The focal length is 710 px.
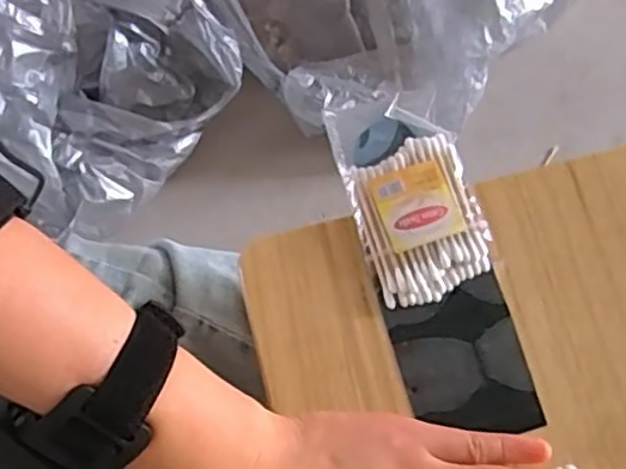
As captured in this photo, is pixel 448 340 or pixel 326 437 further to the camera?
pixel 448 340

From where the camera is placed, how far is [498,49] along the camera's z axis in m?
0.93

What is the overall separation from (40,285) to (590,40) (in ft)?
3.22

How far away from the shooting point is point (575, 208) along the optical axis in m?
0.38

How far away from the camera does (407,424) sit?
12.79 inches

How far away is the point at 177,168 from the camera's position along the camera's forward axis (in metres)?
0.96

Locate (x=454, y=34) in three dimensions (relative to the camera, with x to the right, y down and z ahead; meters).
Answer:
(0.189, -0.268, 0.945)

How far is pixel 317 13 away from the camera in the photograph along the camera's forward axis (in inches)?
37.60

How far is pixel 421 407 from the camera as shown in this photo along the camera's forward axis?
343 millimetres

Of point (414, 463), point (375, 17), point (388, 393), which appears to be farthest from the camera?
point (375, 17)

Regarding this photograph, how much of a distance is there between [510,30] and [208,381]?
2.498ft

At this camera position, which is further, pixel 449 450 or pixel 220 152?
pixel 220 152

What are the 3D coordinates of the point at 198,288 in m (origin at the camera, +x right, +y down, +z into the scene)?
(-0.066, 0.031, 0.412)

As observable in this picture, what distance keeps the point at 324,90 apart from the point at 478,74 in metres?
0.21

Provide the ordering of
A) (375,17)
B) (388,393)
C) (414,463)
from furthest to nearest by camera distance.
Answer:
1. (375,17)
2. (388,393)
3. (414,463)

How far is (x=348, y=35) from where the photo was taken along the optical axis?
95.1 centimetres

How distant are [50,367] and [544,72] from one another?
3.107 ft

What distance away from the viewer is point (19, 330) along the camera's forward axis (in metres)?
0.25

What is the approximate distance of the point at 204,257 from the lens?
43.7 centimetres

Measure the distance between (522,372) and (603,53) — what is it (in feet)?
2.74

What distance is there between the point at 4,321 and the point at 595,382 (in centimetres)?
26.6

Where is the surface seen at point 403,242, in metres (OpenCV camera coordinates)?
(0.047, 0.004, 0.366)

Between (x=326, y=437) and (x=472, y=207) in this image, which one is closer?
(x=326, y=437)
